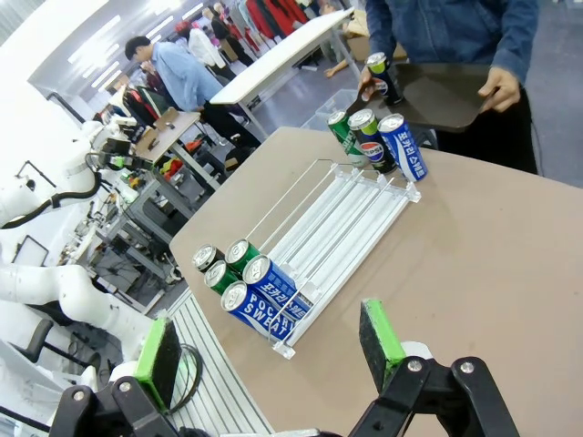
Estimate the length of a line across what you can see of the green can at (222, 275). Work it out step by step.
Actual size ≈ 4.7 cm
Edges: (209, 287), (230, 268)
Size in pixels = √((230 - 209)² + (287 - 268)²) = 28 px
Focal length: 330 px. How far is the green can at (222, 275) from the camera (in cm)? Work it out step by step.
Depth = focal length · actual size / size in pixels = 330 · 4.7 / 28 = 55.4 cm
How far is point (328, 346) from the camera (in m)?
0.511
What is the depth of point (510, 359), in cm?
33.2
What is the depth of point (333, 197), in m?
0.735
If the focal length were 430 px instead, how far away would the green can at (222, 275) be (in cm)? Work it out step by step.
Depth = focal length · actual size / size in pixels = 430 · 4.7 / 28 = 72.2 cm
